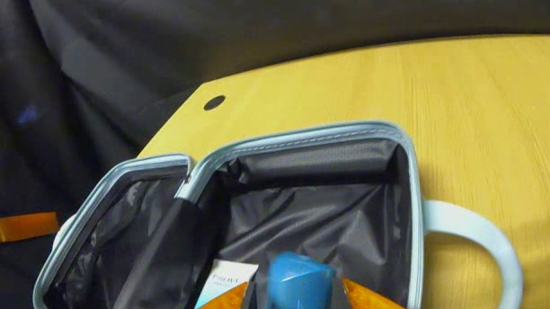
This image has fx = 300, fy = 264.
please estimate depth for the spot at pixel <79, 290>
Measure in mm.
294

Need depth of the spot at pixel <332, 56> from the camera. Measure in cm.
57.3

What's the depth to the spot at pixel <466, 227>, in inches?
7.2

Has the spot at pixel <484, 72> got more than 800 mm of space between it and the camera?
No.

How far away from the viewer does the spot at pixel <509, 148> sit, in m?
0.252

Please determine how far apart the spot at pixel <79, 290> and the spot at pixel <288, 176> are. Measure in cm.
35.1

